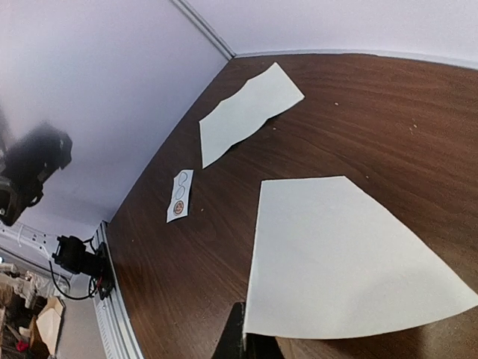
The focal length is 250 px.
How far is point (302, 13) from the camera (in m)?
0.45
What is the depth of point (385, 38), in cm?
36.3
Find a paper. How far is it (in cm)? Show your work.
Location: (269, 93)
Endpoints: (200, 142), (290, 79)
Span in pixels = √((290 − 200)² + (142 − 79)²) = 110 px
True span ≈ 25.1 cm
Depth = focal length × true span / span in pixels = 250 × 25.1 / 110 = 57.0 cm
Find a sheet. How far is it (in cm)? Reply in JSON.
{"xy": [178, 209], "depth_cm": 51.4}
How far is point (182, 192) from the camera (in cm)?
53.2
